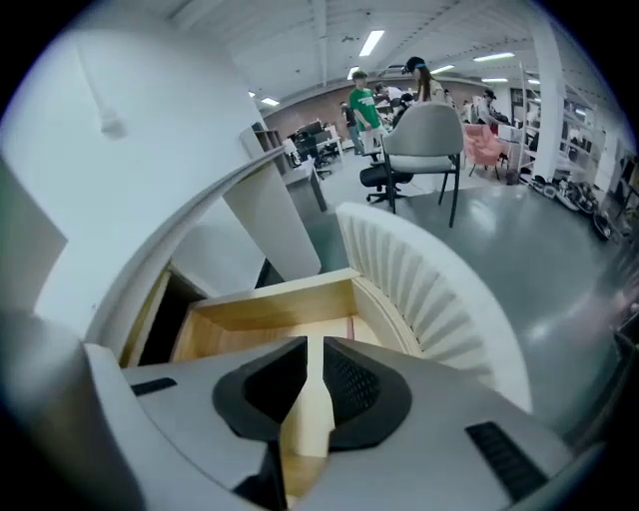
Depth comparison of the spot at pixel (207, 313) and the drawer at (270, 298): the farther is the spot at pixel (207, 313).
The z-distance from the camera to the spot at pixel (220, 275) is 29.2 inches.
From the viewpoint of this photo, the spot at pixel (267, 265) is 46.5 inches away.
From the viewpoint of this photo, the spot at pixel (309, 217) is 61.7 inches away.
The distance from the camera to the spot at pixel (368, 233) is 4.1 inches.
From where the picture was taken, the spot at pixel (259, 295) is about 6.9 inches away.
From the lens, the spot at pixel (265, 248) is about 28.8 inches away.
